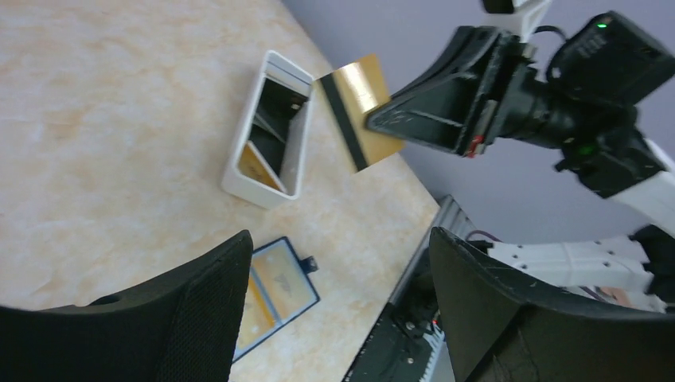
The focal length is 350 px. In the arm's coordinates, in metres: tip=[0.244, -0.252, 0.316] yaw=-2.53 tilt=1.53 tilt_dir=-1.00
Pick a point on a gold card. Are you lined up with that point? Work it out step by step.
Gold card: pixel (353, 87)
Going straight down, the gripper lands at: (163, 354)
Error right in the picture ~ 0.024 m
Error up in the picture ~ 0.144 m
Picture right, in the arm's axes = (cos(yaw), sin(yaw)) = (cos(-2.53), sin(-2.53)) = (-0.819, -0.574)
Picture up, in the arm's axes = (-sin(yaw), cos(yaw)) = (0.574, -0.819)
Move = error right * picture right + error up * picture up = 0.024 * (-0.819, -0.574) + 0.144 * (0.574, -0.819) = (0.063, -0.132) m
New position = tip + move = (0.244, -0.252) + (0.063, -0.132) = (0.307, -0.384) m
Distance to move = sqrt(0.063**2 + (-0.132)**2) = 0.146 m
Lined up (within 0.02 m)? 0.146 >= 0.02, so no
